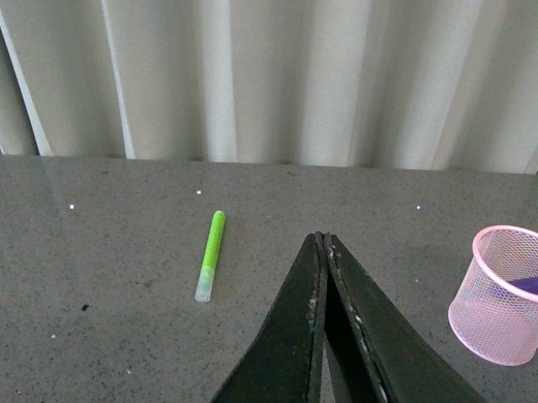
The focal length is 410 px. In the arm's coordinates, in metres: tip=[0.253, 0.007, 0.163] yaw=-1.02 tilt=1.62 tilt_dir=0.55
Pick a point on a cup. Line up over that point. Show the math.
Cup: pixel (511, 297)
Where the gripper would land: below the picture
Error right in the picture ~ 0.184 m
Error up in the picture ~ 0.162 m
Picture right, in the arm's axes = (cos(yaw), sin(yaw)) = (cos(-1.02), sin(-1.02)) = (0.523, -0.852)
Picture up, in the arm's axes = (-sin(yaw), cos(yaw)) = (0.852, 0.523)
Move = error right * picture right + error up * picture up = 0.184 * (0.523, -0.852) + 0.162 * (0.852, 0.523) = (0.234, -0.072) m
Target = tip + move = (0.253, 0.007) + (0.234, -0.072) = (0.487, -0.065) m
Distance to move = sqrt(0.234**2 + (-0.072)**2) = 0.245 m
Lined up before the move (within 0.02 m)? 0.245 >= 0.02, so no
